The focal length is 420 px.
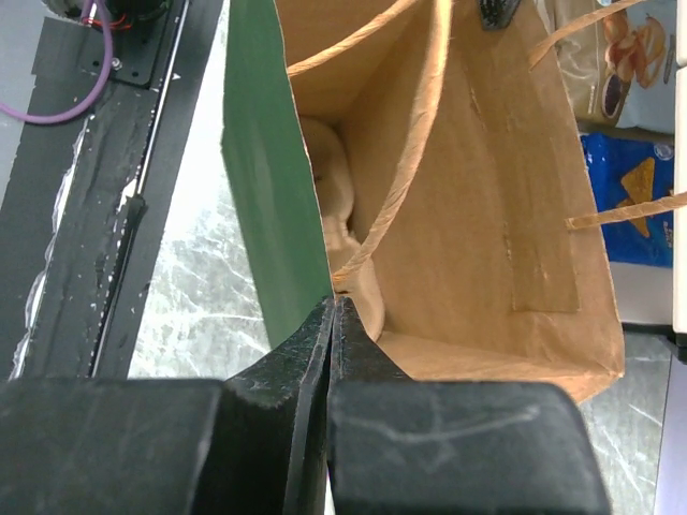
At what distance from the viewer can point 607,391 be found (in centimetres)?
57.6

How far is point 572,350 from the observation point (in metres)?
0.195

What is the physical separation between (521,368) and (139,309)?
15.67 inches

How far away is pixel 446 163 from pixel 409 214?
0.063m

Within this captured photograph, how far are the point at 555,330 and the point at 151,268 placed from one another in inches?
16.14

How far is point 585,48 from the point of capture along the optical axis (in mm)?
526

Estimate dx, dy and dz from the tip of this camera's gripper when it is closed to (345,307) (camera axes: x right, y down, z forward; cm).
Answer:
(0.3, -0.2, -1.7)

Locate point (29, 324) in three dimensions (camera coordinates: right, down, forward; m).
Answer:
(-0.329, 0.071, 0.426)

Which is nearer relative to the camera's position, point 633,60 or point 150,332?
point 150,332

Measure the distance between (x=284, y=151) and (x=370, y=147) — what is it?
19.3cm

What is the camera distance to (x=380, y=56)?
282mm

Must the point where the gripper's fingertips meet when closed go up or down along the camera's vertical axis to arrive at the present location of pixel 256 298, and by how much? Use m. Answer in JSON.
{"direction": "down", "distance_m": 0.031}

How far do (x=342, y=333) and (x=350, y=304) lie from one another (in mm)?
31

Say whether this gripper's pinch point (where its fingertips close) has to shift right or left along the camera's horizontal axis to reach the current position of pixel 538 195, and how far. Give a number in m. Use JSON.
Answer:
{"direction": "right", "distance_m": 0.094}

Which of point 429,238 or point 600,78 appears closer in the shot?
point 429,238

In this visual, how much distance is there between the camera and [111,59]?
45.5 cm

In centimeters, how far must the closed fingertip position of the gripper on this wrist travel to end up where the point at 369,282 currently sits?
24.4

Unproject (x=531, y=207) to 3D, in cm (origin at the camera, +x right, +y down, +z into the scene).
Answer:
(8.8, -2.3, 20.5)

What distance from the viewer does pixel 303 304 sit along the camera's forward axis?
0.183 metres

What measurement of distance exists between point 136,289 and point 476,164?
1.261 ft

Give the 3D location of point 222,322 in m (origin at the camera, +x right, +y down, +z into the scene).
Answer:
(-0.144, 0.075, 0.472)

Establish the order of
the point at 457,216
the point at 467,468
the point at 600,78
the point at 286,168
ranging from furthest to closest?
the point at 600,78
the point at 457,216
the point at 286,168
the point at 467,468

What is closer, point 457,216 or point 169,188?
point 457,216

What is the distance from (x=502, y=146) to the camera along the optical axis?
0.215m

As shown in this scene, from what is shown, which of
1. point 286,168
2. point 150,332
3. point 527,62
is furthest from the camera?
point 150,332

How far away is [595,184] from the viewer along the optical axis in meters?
0.511

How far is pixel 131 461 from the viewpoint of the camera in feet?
0.098
